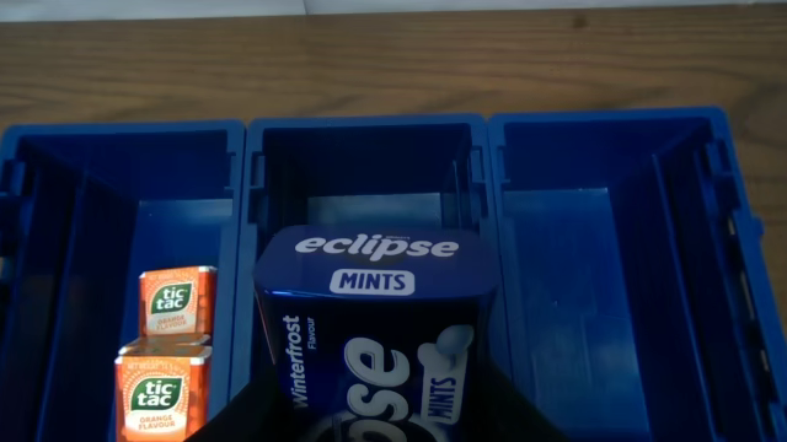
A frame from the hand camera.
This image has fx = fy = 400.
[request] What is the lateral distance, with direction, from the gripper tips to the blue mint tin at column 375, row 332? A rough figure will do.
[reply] left: 2mm
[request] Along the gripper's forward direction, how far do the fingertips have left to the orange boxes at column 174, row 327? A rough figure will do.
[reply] 79mm
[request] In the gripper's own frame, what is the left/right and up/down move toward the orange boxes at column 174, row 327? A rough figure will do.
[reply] left: 112mm, down: 68mm
